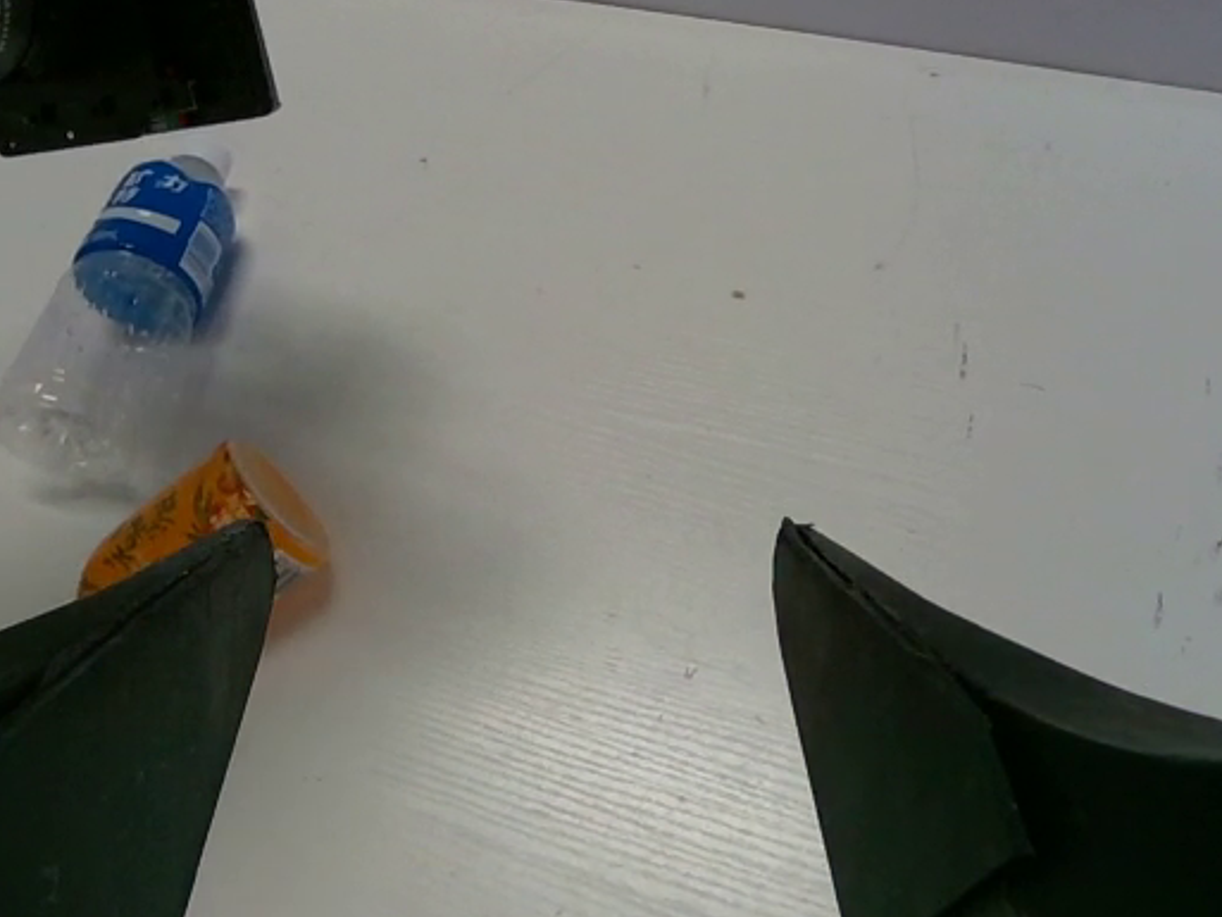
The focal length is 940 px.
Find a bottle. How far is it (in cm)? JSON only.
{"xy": [96, 387], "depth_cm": 48.2}
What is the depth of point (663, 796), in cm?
35.0
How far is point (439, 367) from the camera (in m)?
0.468
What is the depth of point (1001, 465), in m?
0.409
